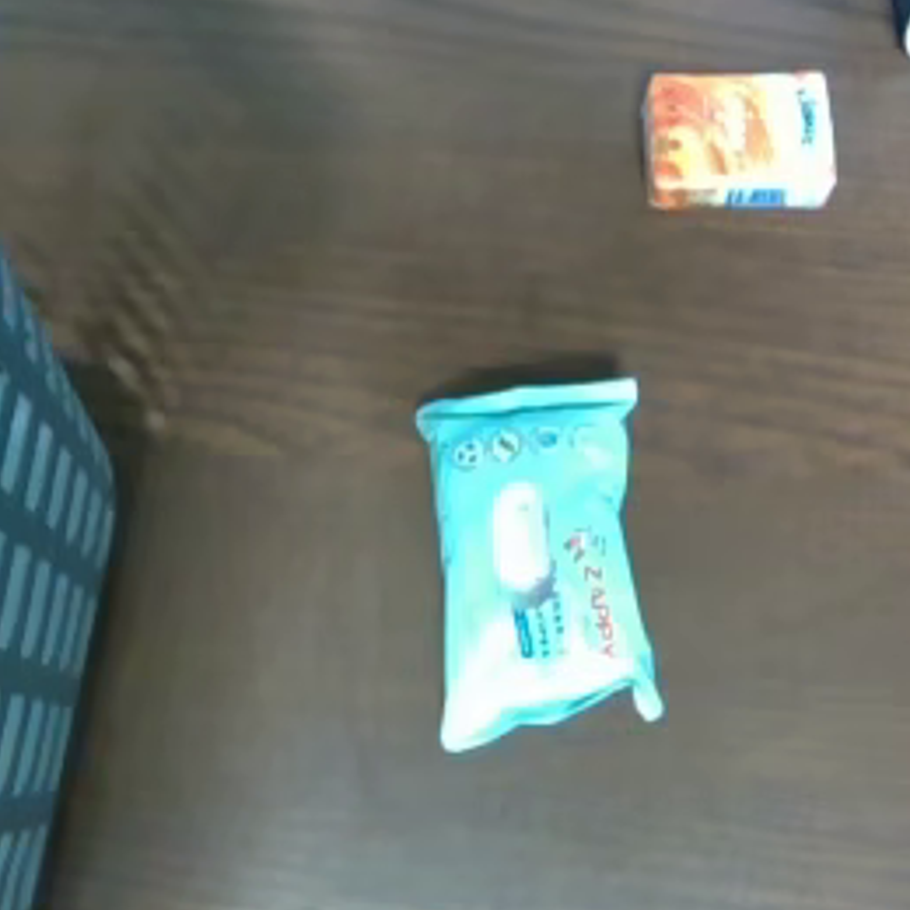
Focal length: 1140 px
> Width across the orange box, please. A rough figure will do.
7 cm
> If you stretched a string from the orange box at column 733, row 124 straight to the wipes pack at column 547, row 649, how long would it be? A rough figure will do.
23 cm
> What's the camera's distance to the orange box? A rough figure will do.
48 cm
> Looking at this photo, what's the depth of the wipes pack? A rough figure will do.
39 cm
